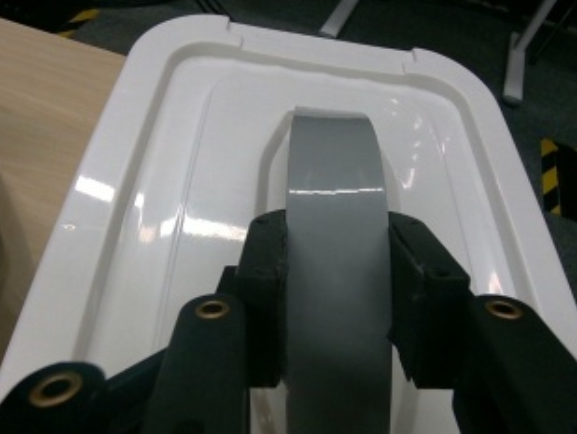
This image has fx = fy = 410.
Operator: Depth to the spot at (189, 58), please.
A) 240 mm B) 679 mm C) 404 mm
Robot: A
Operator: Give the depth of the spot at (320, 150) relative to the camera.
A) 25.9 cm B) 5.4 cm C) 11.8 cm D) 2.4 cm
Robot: C
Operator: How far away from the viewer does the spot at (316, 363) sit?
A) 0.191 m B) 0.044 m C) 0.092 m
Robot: C
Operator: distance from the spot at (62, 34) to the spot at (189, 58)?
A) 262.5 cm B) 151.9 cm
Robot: B
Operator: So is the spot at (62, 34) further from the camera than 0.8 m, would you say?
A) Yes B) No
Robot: A
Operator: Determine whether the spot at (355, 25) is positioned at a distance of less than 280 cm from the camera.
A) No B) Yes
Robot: B
